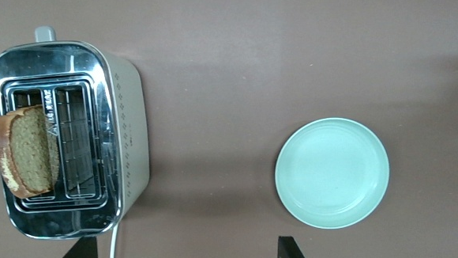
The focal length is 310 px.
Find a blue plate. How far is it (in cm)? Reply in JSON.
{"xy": [332, 166], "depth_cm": 54.8}
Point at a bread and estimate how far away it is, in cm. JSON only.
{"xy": [25, 147], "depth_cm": 35.2}
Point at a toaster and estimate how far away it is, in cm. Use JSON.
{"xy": [87, 88], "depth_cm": 36.7}
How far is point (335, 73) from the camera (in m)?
0.538
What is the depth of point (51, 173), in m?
0.382
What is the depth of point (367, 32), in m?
0.530
